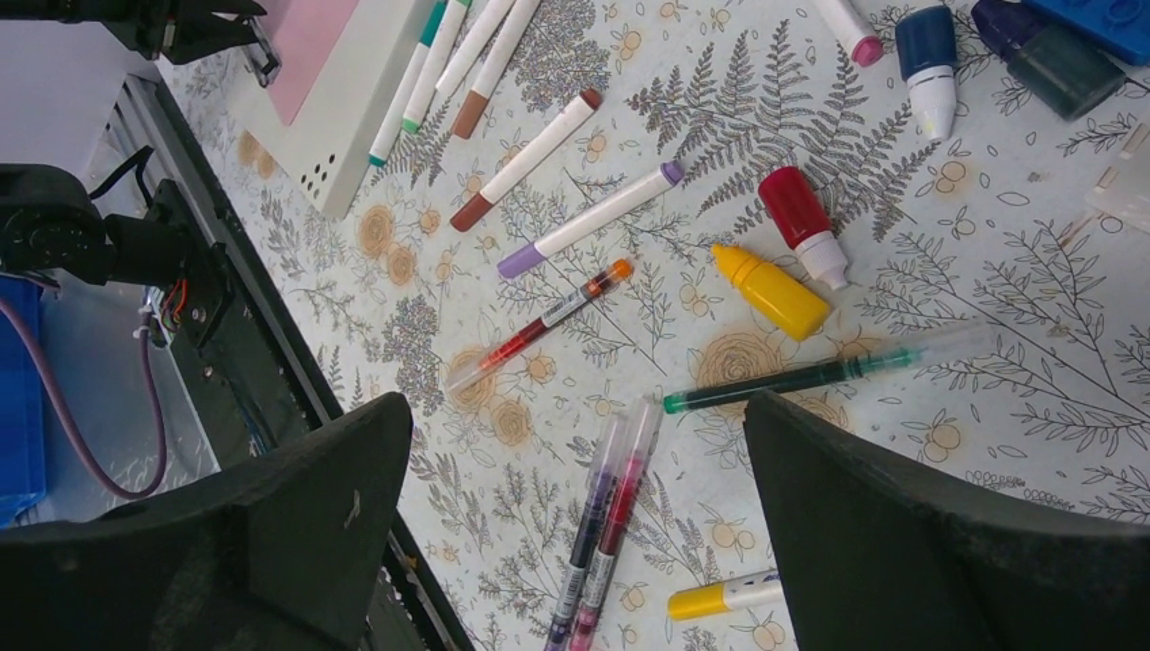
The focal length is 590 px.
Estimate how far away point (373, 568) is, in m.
0.123
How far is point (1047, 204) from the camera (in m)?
0.224
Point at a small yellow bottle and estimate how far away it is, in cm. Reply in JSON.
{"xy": [788, 304], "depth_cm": 25.6}
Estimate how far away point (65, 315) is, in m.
0.754
